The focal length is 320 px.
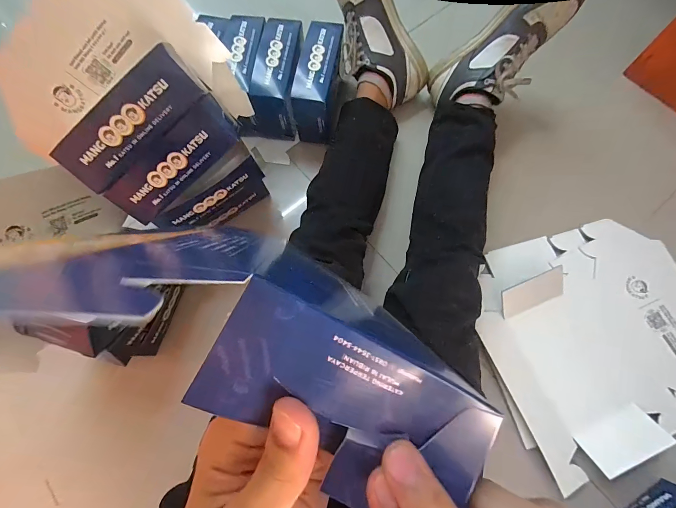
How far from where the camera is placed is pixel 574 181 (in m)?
0.65

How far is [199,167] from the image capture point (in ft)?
1.37

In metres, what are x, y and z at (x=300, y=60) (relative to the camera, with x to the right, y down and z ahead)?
(-0.065, -0.335, 0.558)

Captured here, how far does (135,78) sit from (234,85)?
0.714 feet

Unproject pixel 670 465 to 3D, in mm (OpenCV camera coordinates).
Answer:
(467, 297, 454)

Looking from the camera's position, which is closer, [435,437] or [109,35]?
[435,437]

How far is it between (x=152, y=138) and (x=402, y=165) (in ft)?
1.32

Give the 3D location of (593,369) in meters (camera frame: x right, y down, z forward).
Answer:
(0.398, 0.180, 0.503)

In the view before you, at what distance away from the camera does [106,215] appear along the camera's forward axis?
0.50 meters

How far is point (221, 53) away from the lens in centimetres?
49.4

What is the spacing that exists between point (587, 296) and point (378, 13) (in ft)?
1.97

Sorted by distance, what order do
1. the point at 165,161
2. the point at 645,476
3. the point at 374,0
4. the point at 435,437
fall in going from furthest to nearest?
the point at 374,0 → the point at 645,476 → the point at 165,161 → the point at 435,437

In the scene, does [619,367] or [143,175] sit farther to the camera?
[619,367]

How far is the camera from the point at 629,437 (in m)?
0.45

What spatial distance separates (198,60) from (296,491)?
1.810 feet

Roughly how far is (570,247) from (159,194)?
0.65 m

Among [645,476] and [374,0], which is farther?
[374,0]

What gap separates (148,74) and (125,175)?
123 millimetres

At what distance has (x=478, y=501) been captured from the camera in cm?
12.8

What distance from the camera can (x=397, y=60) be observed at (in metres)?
0.59

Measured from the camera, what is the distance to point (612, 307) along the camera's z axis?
516mm

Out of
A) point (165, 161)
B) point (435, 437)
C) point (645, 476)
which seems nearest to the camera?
point (435, 437)

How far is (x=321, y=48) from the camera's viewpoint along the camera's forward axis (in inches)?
22.23
